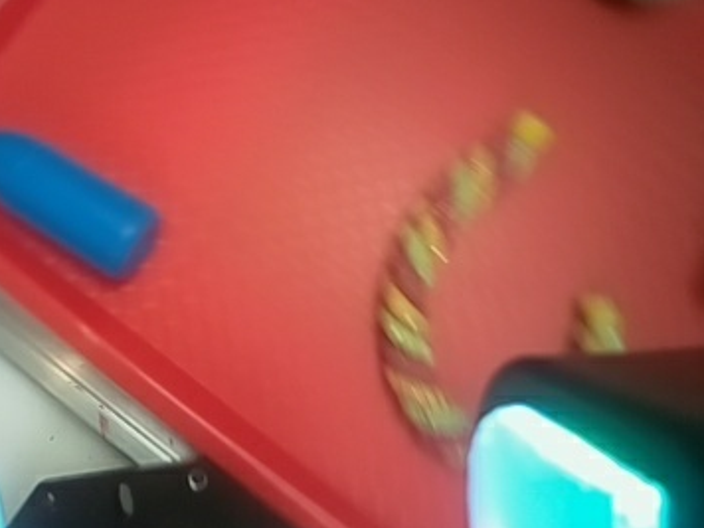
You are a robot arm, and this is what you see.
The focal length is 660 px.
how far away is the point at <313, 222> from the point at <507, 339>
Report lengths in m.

0.088 metres.

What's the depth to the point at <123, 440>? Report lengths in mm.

247 millimetres.

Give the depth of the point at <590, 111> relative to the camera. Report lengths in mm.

284 millimetres.

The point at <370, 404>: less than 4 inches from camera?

Nope.

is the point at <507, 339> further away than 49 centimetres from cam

Nope.

